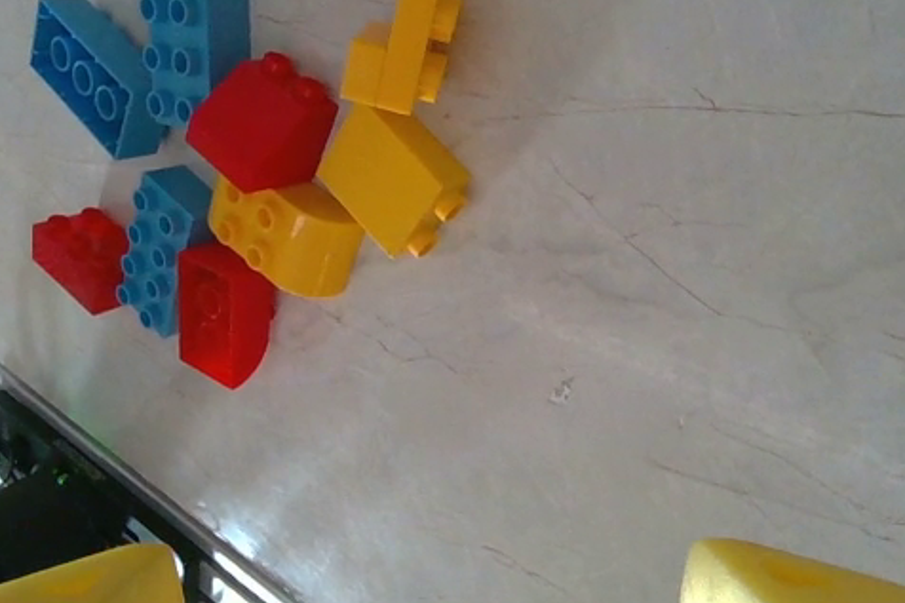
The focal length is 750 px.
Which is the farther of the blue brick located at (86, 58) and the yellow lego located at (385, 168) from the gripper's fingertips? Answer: blue brick
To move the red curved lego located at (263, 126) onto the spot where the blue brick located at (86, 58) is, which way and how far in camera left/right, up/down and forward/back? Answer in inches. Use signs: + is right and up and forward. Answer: [-3.2, 1.6, 2.2]
